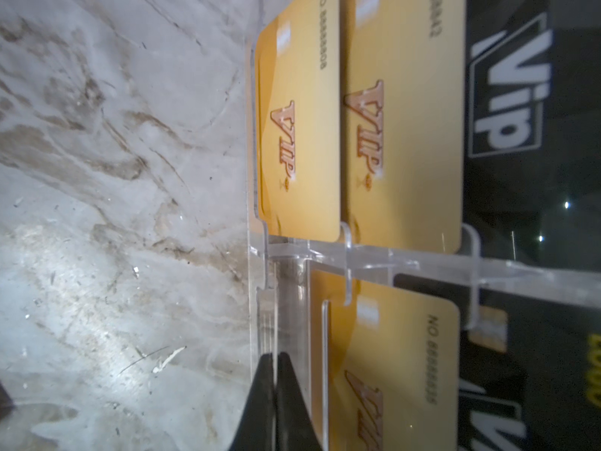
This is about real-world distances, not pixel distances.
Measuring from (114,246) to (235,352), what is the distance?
7.8cm

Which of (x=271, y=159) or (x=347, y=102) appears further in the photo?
(x=271, y=159)

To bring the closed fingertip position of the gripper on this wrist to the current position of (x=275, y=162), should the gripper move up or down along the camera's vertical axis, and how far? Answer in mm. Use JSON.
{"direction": "up", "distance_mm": 75}

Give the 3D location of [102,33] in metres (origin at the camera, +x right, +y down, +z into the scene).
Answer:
(-0.091, -0.082, 0.107)

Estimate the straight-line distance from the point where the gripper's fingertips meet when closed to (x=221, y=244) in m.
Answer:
0.060

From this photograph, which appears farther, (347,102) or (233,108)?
(233,108)

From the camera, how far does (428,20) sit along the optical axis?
71 mm

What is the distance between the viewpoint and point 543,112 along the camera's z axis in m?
0.059

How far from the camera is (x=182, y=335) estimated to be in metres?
0.122

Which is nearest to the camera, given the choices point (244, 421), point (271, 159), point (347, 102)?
point (244, 421)

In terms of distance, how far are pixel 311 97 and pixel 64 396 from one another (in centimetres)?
16.9

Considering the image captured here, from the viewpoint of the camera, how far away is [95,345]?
11.3cm

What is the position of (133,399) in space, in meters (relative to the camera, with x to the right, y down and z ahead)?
(-0.084, 0.081, 0.118)

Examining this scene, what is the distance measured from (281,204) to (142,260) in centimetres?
7.4

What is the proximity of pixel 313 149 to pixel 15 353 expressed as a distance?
6.29 inches

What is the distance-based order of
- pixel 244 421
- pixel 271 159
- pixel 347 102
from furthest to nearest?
pixel 271 159 > pixel 347 102 > pixel 244 421

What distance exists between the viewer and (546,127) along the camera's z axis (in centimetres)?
5.9

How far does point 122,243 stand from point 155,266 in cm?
1.8

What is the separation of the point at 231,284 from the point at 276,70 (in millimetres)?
95

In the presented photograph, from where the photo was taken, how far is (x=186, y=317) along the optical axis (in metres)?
0.122

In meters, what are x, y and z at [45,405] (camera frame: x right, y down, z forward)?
(-0.122, 0.080, 0.109)

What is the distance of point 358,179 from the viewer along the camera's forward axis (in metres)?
0.085

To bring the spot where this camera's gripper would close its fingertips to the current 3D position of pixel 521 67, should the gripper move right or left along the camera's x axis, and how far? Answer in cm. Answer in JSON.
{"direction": "right", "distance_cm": 5.8}

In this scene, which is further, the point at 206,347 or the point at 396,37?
the point at 206,347

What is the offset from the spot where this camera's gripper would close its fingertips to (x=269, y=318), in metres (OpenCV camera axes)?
(-0.008, -0.005, 0.036)

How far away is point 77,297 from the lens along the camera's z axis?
0.360 feet

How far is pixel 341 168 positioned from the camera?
8.8cm
